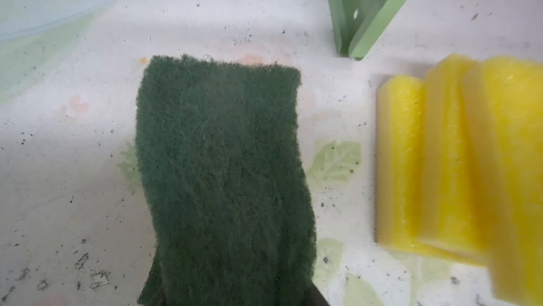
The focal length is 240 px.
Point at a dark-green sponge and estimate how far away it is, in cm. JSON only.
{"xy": [226, 192], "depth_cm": 8.8}
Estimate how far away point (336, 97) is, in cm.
19.0
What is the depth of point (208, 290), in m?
0.080
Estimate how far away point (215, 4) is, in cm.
21.2
